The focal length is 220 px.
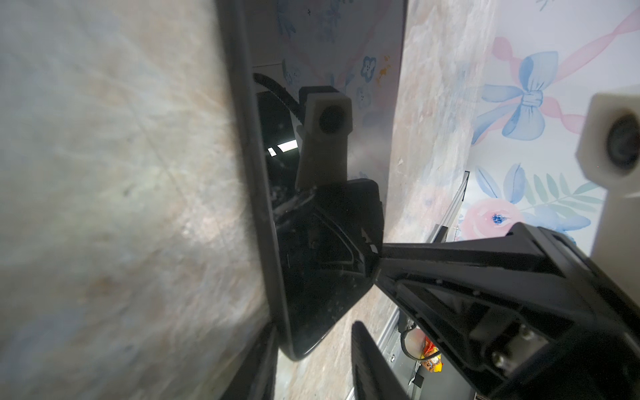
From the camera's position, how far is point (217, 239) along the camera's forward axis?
0.217 ft

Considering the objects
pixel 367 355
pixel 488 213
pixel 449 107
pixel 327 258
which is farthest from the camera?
pixel 488 213

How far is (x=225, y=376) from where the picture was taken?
8.2 centimetres

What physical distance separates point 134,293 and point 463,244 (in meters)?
0.14

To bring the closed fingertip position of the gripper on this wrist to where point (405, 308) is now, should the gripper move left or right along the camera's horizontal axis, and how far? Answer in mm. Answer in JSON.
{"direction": "right", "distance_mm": 52}

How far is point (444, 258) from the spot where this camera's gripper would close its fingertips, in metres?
0.08

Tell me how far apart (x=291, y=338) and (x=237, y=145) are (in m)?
0.07

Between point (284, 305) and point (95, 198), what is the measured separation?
6.5 centimetres

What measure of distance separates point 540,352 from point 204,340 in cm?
12.9

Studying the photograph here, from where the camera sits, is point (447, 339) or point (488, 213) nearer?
point (447, 339)

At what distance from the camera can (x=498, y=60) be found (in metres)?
0.42

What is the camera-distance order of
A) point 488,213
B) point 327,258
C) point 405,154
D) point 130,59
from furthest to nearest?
point 488,213
point 405,154
point 327,258
point 130,59

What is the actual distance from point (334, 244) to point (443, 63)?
190mm

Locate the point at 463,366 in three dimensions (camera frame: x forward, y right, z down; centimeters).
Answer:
(11.5, 7.7, 7.8)

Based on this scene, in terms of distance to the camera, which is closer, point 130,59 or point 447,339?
point 130,59

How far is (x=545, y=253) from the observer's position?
4.33 inches

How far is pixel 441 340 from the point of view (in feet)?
0.39

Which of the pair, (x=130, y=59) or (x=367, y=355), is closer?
(x=130, y=59)

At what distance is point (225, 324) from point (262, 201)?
4.2 centimetres

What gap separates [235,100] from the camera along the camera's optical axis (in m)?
0.06

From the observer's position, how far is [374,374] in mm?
64

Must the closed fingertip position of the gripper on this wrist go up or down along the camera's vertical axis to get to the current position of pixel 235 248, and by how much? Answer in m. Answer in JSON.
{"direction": "up", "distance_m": 0.038}

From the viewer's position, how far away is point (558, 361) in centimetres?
8.8

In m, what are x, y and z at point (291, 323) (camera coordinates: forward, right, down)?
(0.091, -0.009, 0.045)

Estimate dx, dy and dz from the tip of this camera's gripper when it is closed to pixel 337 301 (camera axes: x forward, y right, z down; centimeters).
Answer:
(1.7, 1.3, -0.6)

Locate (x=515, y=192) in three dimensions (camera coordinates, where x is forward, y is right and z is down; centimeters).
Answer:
(49.7, 45.0, -2.5)

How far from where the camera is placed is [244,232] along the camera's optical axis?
73mm
